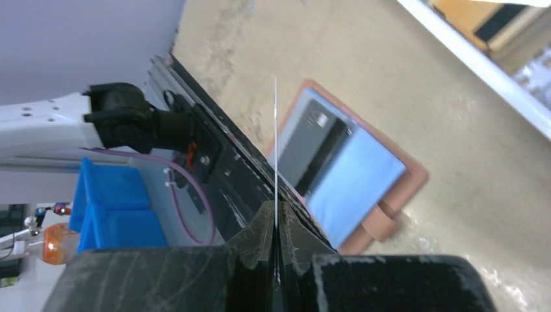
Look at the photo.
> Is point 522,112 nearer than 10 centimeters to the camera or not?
No
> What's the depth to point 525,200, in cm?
16.8
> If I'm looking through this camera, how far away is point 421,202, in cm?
21.2
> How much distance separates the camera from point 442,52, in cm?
20.7
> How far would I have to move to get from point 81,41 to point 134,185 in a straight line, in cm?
31.0
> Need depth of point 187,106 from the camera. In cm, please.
50.0
